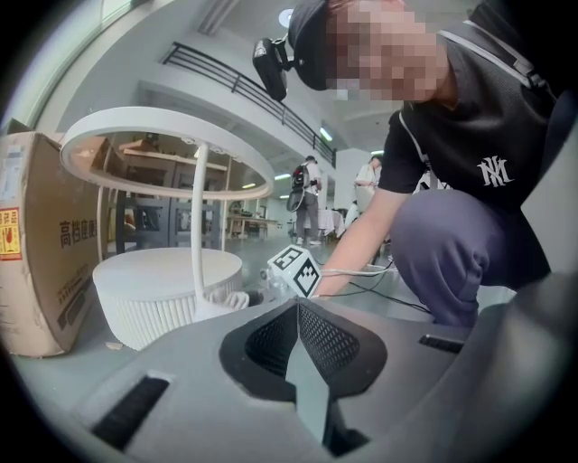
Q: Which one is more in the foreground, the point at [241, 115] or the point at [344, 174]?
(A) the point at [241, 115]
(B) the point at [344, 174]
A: (A)
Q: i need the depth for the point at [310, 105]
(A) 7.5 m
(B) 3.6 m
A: (B)
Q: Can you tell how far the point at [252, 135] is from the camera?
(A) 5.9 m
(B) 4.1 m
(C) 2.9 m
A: (C)
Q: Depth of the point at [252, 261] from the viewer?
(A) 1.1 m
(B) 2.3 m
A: (A)
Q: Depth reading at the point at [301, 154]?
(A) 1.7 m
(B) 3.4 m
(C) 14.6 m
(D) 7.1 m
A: (B)
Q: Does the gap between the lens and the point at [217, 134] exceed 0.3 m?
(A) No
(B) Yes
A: (A)
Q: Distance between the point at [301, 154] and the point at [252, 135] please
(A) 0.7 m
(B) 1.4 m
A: (B)
